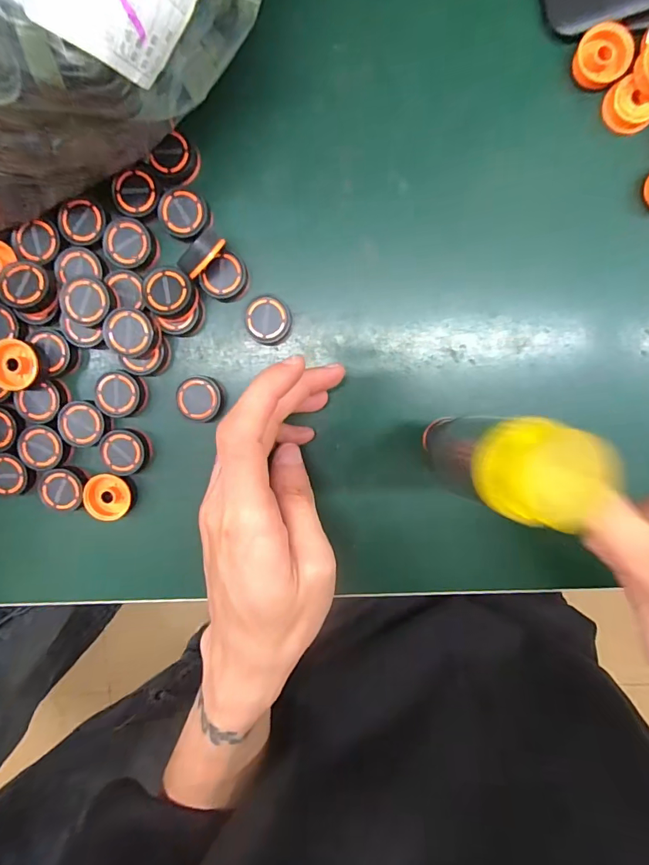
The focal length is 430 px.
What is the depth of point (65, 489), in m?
0.237
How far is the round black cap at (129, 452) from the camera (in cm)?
24.2
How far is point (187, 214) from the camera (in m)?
0.223
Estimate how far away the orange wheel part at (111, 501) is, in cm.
24.4
